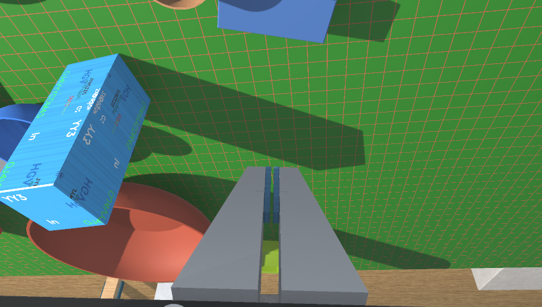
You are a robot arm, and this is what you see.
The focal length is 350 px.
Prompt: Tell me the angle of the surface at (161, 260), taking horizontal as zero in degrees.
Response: 54

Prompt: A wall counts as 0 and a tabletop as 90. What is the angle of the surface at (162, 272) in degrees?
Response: 13

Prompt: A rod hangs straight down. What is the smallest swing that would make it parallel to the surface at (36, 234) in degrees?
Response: 7

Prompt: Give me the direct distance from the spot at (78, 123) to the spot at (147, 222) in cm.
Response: 30.0

